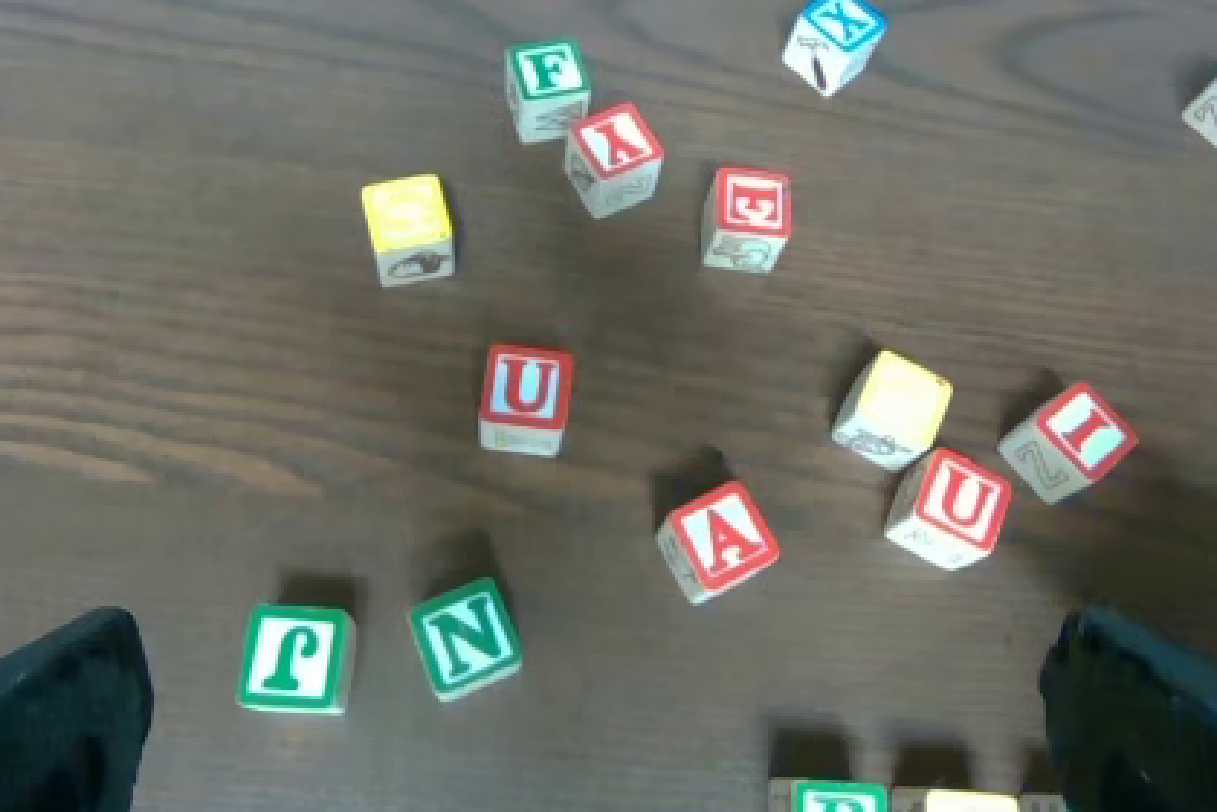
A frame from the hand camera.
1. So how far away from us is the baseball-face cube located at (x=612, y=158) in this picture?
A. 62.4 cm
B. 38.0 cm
B. 38.0 cm
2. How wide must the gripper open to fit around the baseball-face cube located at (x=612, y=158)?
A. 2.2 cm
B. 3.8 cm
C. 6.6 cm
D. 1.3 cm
B. 3.8 cm
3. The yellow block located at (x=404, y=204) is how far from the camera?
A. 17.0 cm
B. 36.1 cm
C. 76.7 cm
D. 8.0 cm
B. 36.1 cm
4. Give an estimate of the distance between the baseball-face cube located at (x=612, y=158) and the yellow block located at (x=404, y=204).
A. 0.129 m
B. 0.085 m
B. 0.085 m
